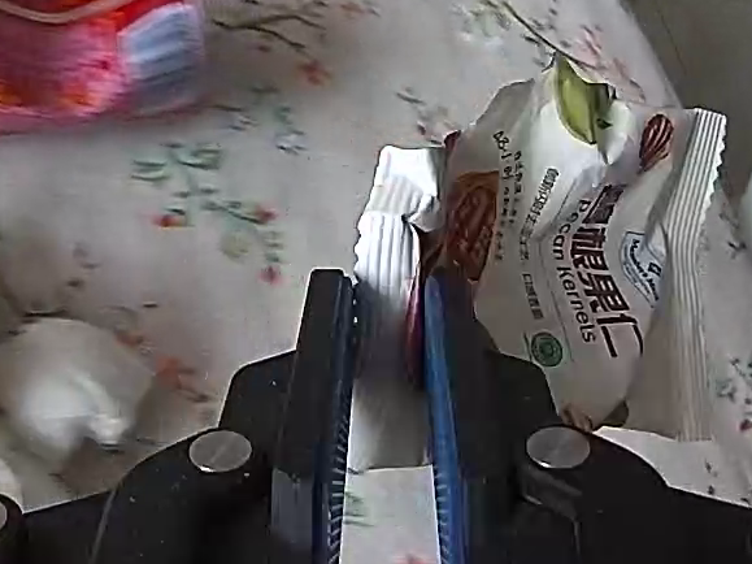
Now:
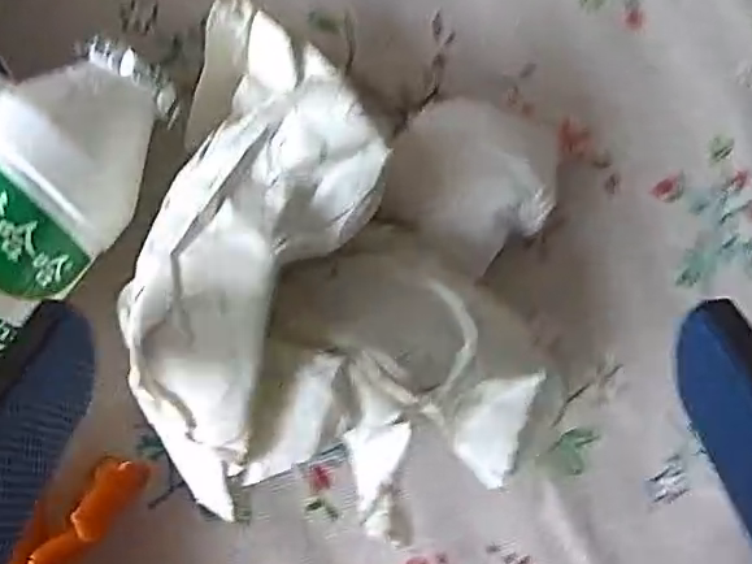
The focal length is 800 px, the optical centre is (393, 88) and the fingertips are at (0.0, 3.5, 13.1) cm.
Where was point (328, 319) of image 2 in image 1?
out of view
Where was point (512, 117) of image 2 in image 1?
[117, 344]
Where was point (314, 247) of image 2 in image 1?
out of view
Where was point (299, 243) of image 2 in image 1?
out of view
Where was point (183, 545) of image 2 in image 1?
out of view
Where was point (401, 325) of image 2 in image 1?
out of view
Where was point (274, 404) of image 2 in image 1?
out of view
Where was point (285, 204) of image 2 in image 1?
out of view
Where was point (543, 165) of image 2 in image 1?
[126, 390]
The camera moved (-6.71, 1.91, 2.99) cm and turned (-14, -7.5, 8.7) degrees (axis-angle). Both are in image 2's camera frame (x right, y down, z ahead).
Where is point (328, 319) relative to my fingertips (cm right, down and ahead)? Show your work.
Same point in image 1: out of view, so can't triangulate
Depth by eye ≈ 14.7 cm
Right of the camera ≈ -1.2 cm
Down from the camera ≈ 4.4 cm
Offset = (right, down, depth) − fingertips = (-1.2, 4.4, 14.7) − (0.0, 3.5, 13.1) = (-1.2, 0.9, 1.6) cm
If I closed now, would that point be between the fingertips? maybe
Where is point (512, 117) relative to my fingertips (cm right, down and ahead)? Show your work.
Same point in image 1: (117, 344)
Lens distortion: too large to triangulate
Depth by eye ≈ 18.1 cm
Right of the camera = (x − centre x) × depth ÷ focal length = (512 − 393) × 18.1 ÷ 800 = 2.7 cm
Down from the camera = (y − centre y) × depth ÷ focal length = (117 − 88) × 18.1 ÷ 800 = 0.7 cm
Offset = (right, down, depth) − fingertips = (2.7, 0.7, 18.1) − (0.0, 3.5, 13.1) = (2.7, -2.8, 5.0) cm
If I closed now, would that point be between the fingertips? no
